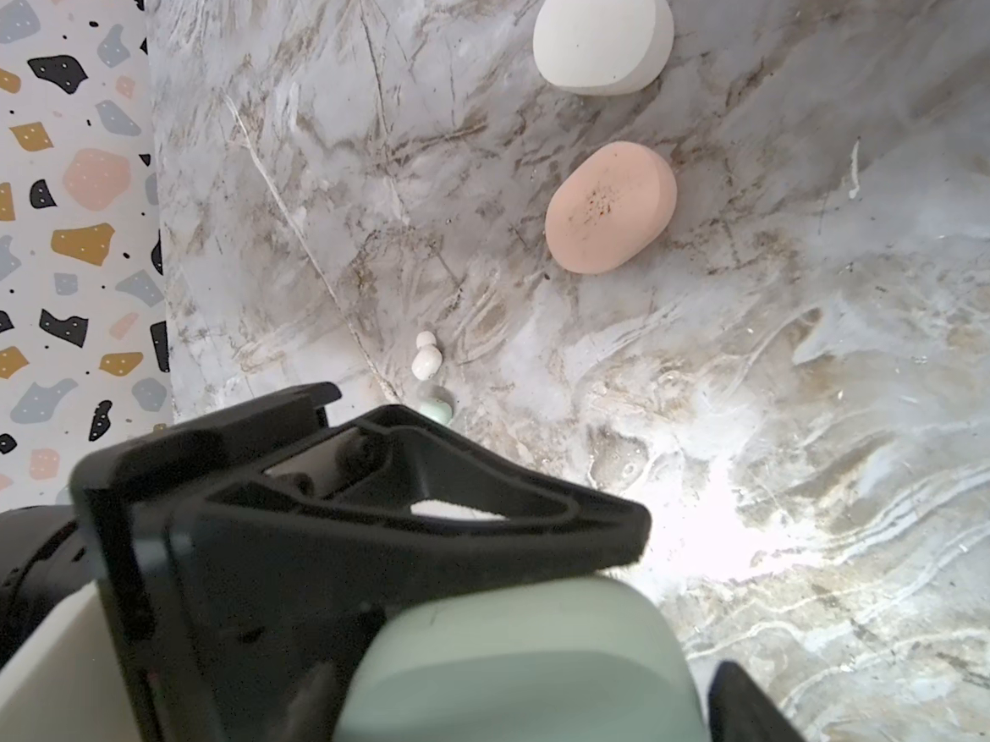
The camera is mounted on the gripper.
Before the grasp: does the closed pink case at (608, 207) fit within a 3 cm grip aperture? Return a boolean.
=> False
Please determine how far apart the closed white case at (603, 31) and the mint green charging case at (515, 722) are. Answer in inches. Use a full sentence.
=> The 3D distance between the closed white case at (603, 31) and the mint green charging case at (515, 722) comes to 9 in.
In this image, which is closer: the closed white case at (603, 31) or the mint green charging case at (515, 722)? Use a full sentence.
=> Between the closed white case at (603, 31) and the mint green charging case at (515, 722), the lens is nearest to the mint green charging case.
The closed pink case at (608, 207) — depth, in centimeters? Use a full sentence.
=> The z-distance from the camera to the closed pink case at (608, 207) is 24 cm.
